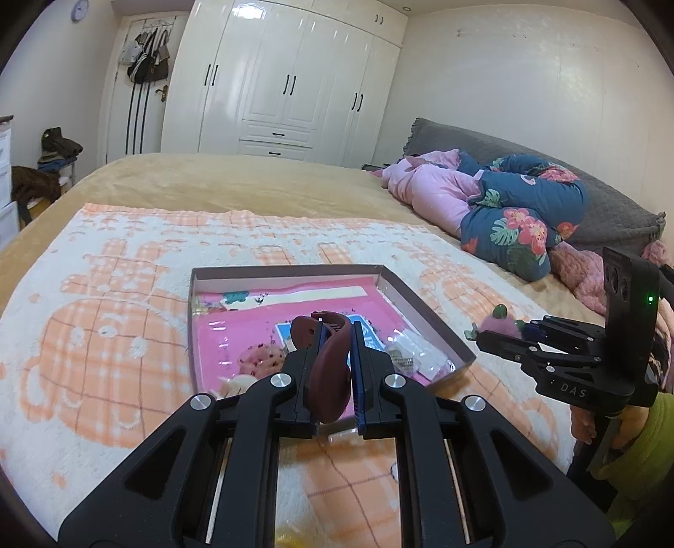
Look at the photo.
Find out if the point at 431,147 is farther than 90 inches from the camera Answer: no
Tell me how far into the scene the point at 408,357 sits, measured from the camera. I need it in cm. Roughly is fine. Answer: 28 centimetres
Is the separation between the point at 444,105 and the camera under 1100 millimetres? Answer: no
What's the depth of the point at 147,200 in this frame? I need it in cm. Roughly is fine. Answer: 53 centimetres
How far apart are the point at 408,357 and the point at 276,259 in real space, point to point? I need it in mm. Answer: 270 millimetres
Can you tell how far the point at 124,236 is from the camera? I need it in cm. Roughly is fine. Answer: 36 centimetres
